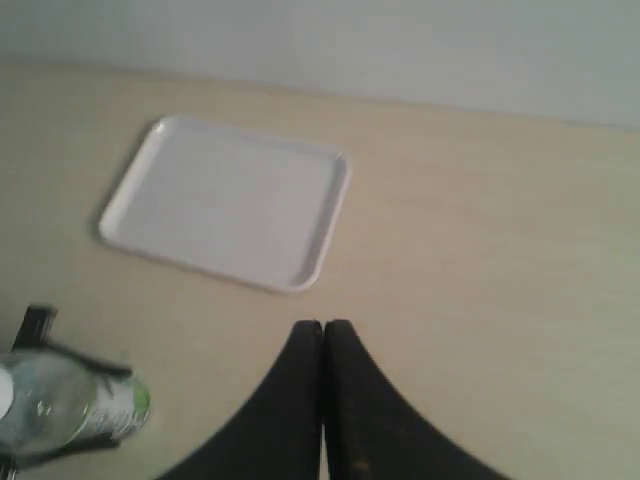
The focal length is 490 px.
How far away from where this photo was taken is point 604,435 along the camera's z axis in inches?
17.42

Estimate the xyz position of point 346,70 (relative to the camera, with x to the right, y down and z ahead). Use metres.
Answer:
(0.036, -0.191, 0.633)

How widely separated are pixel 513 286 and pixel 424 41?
0.285m

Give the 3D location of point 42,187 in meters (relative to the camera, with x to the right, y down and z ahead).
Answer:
(-0.339, -0.039, 0.612)

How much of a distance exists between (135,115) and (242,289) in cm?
30.4

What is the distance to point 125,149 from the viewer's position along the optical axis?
634 millimetres

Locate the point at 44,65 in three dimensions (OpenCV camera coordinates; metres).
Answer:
(-0.395, -0.222, 0.718)

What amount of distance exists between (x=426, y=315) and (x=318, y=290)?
0.115 meters

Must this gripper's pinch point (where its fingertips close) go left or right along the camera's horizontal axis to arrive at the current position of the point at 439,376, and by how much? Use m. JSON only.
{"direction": "right", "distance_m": 0.116}

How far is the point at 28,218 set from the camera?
59.0 cm

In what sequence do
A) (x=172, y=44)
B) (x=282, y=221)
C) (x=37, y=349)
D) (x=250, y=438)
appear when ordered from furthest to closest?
(x=172, y=44), (x=282, y=221), (x=37, y=349), (x=250, y=438)

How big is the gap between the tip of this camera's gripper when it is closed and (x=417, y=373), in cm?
39.3

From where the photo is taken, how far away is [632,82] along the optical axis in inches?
20.73

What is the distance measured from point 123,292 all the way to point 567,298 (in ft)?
1.509

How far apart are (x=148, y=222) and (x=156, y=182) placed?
0.057m

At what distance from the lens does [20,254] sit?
56.7 centimetres

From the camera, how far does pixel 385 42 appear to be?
0.572 meters

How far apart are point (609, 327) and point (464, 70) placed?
31.6 centimetres

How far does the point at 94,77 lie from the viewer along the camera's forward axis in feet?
2.287

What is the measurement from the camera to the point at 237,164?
61.7 cm

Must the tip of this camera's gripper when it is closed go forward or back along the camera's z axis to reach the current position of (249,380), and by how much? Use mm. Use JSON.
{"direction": "forward", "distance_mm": 355}

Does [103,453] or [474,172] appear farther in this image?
[474,172]

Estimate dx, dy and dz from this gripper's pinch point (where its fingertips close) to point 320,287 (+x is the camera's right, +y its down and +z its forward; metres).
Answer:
(0.001, 0.039, 0.407)

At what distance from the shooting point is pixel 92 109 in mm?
669

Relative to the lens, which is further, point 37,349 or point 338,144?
point 338,144

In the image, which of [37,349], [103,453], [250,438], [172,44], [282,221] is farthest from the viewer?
[172,44]
